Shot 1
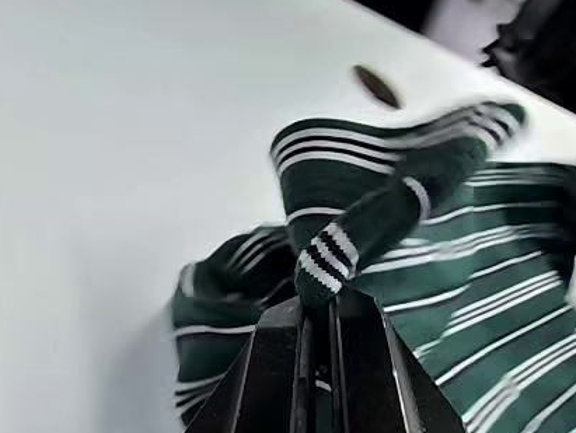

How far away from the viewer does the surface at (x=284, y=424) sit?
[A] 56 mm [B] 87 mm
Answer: [A]
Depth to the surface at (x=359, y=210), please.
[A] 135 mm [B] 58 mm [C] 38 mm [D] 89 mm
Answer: [D]
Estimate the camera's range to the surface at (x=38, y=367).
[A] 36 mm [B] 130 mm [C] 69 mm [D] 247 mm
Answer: [B]
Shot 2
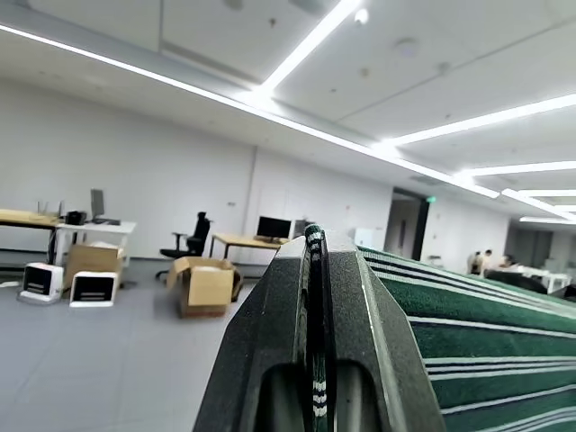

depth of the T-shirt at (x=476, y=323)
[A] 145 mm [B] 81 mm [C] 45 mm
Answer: [A]
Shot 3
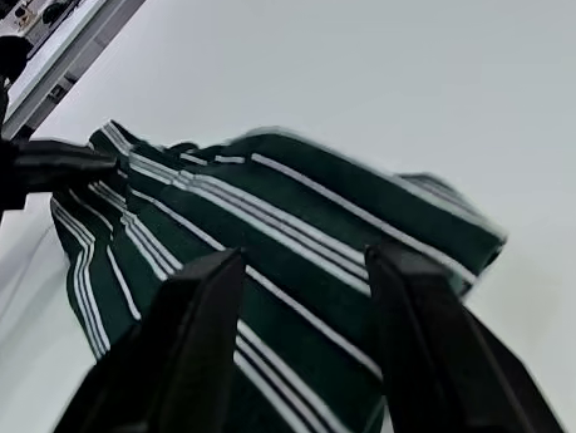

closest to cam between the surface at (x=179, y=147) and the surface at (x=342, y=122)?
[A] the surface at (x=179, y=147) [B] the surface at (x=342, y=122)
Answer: [B]
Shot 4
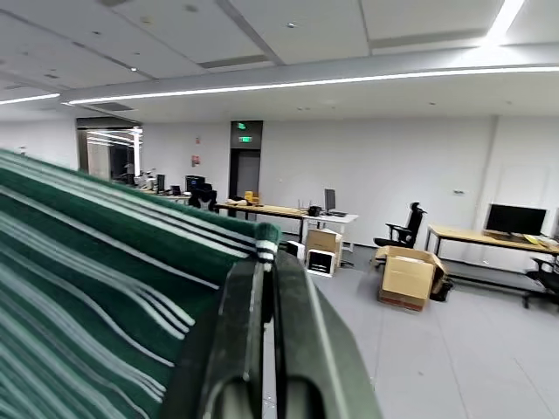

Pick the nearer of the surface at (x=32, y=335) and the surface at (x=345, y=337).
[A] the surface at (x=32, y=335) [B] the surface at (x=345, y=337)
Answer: [B]
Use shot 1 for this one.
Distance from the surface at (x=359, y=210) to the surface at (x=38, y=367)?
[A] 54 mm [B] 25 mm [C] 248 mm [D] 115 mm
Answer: [D]
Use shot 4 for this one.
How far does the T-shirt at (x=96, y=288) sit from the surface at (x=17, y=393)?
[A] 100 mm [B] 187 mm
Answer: [A]
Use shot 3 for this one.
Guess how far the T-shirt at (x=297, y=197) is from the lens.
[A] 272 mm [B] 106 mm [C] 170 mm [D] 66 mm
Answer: [C]
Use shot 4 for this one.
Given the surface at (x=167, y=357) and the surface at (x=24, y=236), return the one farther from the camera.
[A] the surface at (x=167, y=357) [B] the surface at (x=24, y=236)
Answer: [B]
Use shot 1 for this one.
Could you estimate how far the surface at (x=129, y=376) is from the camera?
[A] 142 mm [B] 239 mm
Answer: [A]
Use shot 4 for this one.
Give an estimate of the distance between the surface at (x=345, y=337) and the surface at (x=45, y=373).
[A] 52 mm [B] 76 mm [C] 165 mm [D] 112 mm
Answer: [C]
